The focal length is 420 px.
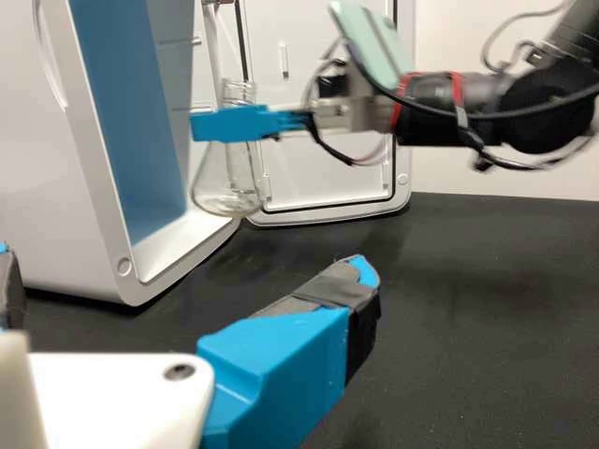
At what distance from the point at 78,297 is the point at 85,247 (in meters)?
0.108

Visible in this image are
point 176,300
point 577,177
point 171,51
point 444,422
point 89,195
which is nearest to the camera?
point 444,422

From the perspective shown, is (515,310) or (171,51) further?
(171,51)

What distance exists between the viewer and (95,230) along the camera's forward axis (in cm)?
39.9

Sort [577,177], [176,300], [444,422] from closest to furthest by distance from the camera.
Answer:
[444,422], [176,300], [577,177]

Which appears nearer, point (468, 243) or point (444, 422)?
point (444, 422)

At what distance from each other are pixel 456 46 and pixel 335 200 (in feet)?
1.011

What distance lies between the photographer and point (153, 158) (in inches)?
22.95

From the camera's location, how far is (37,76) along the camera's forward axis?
1.163 feet

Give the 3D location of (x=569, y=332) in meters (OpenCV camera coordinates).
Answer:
(0.235, 0.092, 0.367)

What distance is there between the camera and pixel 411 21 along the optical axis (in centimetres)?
55.4

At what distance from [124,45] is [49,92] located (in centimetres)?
20.5

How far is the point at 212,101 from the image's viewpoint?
1.865 feet

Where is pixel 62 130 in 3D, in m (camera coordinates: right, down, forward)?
(-0.203, -0.082, 0.366)

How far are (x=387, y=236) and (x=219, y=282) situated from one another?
23.9 cm

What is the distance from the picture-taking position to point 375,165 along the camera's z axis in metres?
0.625

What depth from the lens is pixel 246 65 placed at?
0.557 metres

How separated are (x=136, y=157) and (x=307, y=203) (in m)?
0.247

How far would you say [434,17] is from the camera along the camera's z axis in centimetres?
64.9

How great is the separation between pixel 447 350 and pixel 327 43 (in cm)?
41.0

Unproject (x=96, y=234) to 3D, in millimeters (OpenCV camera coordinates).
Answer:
(-190, 8, 400)

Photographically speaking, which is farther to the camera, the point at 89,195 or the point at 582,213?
the point at 582,213

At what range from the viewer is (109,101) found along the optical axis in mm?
526
